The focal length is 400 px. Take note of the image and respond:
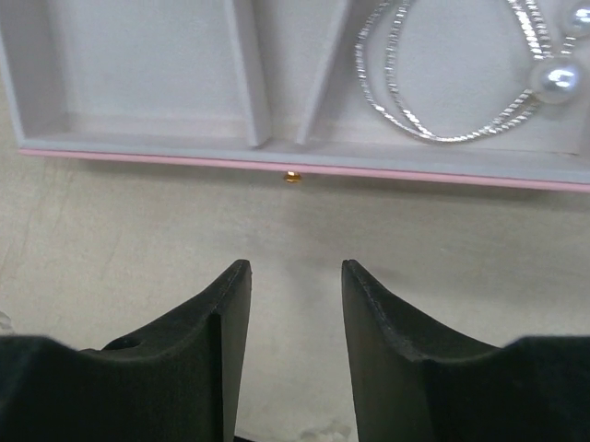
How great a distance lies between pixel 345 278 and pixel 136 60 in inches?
5.00

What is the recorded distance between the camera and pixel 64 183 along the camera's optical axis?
7.72 inches

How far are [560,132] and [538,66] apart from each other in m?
0.026

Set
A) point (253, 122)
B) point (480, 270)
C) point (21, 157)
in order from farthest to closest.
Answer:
point (21, 157) > point (480, 270) > point (253, 122)

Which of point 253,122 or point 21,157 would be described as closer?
point 253,122

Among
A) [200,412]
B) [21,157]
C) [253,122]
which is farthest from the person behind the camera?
[21,157]

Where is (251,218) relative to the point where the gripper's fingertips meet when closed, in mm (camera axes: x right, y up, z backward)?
(-20, 19, -33)

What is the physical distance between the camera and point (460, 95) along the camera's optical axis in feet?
0.498

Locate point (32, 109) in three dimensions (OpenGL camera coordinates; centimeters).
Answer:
(-10.8, 4.6, -16.5)

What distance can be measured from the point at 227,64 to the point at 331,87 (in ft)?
0.144

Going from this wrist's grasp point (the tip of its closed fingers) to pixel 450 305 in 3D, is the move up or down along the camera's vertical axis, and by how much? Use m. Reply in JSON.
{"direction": "down", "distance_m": 0.020}

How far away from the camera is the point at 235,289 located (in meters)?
0.112

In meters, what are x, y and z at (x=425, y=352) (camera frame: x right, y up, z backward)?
(0.022, -0.022, -0.067)

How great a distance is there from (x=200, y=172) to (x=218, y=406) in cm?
11.5

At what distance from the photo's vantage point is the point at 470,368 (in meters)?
0.042

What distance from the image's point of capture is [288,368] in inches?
8.02

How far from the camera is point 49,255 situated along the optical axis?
210 mm

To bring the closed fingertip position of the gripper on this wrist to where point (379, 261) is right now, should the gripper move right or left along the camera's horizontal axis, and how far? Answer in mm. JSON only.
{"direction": "right", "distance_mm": 37}

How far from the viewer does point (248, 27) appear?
15.3 centimetres

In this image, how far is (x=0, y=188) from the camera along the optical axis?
20.4 centimetres

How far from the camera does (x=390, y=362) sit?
0.068 meters

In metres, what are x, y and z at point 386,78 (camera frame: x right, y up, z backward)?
(0.036, 0.055, -0.155)

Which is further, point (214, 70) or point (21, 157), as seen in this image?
point (21, 157)

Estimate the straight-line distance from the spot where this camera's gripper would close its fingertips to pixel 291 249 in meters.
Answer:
0.035

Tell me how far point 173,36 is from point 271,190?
7.5 cm

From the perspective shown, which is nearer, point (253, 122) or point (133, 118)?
point (253, 122)

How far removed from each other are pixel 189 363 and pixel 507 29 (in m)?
0.153
